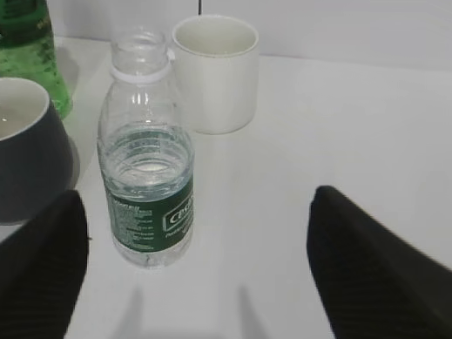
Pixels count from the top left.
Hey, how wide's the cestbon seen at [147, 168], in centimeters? My estimate is 5.2 cm.
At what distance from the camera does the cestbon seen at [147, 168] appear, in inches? The depth is 9.2 in.
